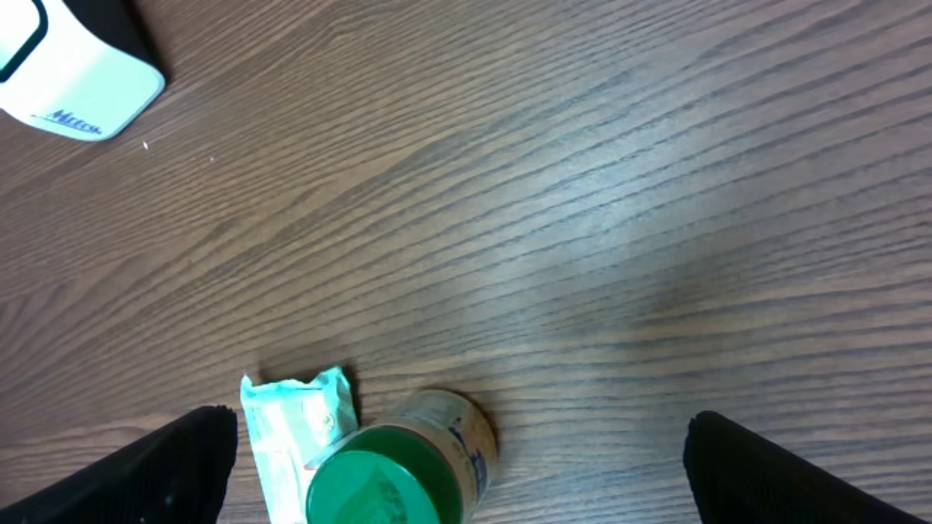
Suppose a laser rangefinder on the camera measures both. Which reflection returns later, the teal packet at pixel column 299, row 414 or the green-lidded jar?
the teal packet

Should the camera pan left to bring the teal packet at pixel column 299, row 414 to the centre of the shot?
yes

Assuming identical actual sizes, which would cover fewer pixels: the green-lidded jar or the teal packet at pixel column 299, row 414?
the teal packet

